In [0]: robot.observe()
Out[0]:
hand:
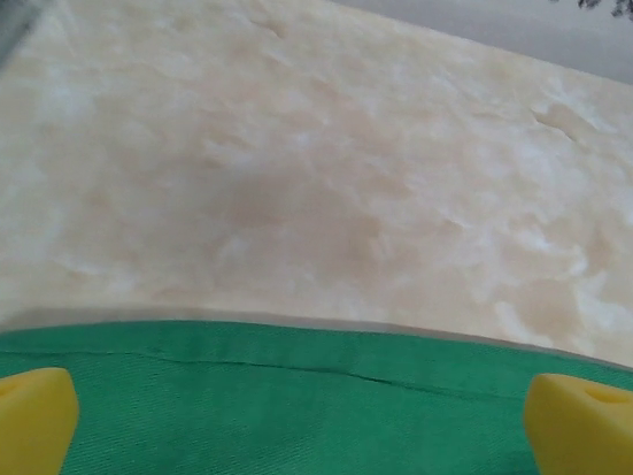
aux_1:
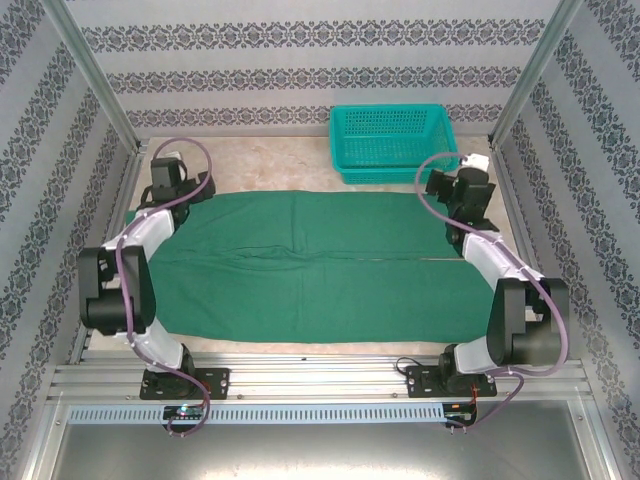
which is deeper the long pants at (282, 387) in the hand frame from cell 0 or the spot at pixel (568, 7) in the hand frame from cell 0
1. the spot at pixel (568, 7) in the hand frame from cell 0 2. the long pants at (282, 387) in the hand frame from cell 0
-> 1. the spot at pixel (568, 7) in the hand frame from cell 0
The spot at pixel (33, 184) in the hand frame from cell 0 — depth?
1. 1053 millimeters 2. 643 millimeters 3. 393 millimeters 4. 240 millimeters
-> 4. 240 millimeters
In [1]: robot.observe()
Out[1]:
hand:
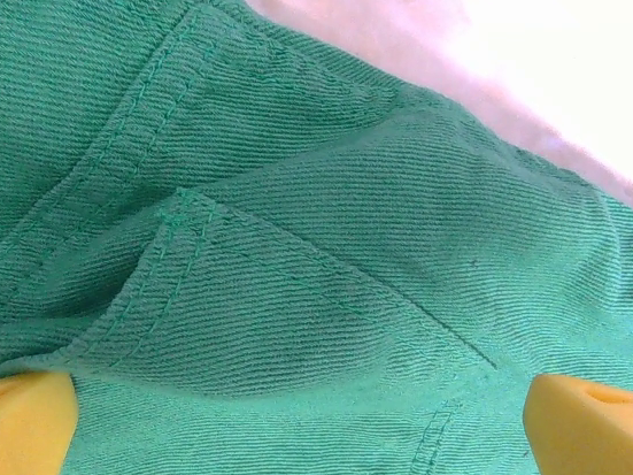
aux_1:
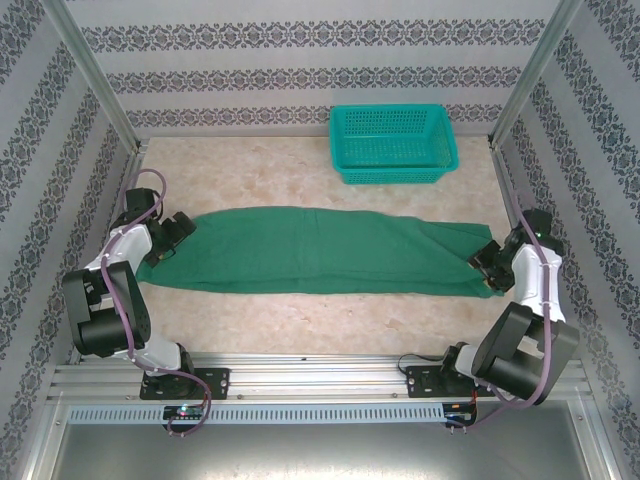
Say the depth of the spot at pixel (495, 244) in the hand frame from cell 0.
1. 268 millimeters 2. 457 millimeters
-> 1. 268 millimeters
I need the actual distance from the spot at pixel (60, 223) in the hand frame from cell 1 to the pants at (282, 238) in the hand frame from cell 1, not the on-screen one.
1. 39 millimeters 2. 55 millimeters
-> 2. 55 millimeters
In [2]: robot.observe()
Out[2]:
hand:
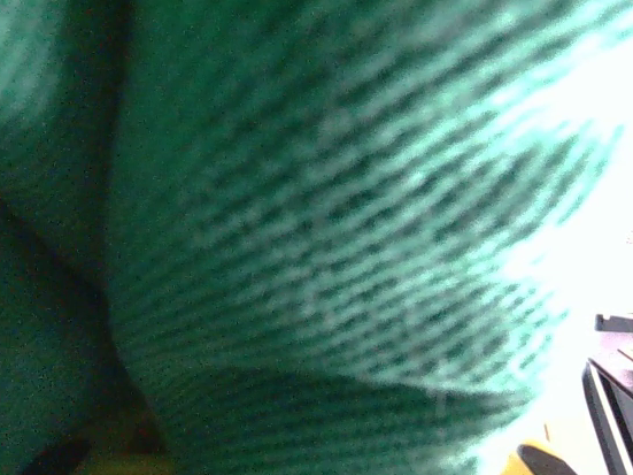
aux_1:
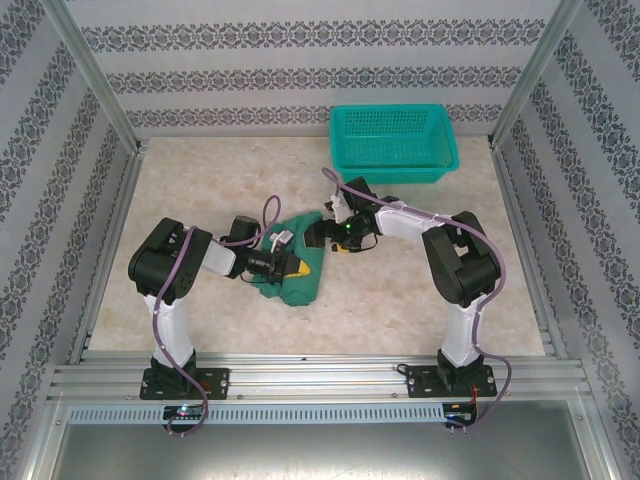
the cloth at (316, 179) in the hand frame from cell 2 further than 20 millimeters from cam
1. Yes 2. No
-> 1. Yes
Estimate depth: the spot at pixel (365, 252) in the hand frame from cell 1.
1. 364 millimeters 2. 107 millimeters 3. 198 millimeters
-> 2. 107 millimeters
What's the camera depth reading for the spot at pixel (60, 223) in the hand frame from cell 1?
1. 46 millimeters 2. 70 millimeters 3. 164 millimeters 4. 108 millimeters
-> 4. 108 millimeters
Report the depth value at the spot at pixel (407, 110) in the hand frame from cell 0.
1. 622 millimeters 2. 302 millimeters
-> 2. 302 millimeters
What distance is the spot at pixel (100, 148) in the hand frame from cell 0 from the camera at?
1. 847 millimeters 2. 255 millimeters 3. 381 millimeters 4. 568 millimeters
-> 2. 255 millimeters
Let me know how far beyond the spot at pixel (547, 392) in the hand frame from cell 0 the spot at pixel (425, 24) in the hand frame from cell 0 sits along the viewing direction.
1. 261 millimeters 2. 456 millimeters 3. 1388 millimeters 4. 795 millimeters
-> 1. 261 millimeters
